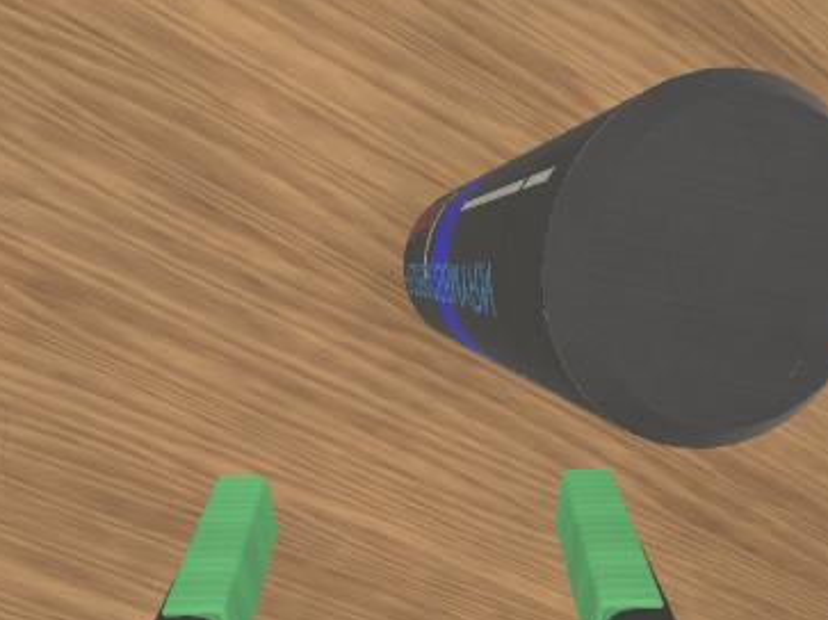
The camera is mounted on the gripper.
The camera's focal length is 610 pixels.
the spot at [418, 374] depth along approach from the fingertips: 12 cm.
finger-to-can gap: 5 cm.
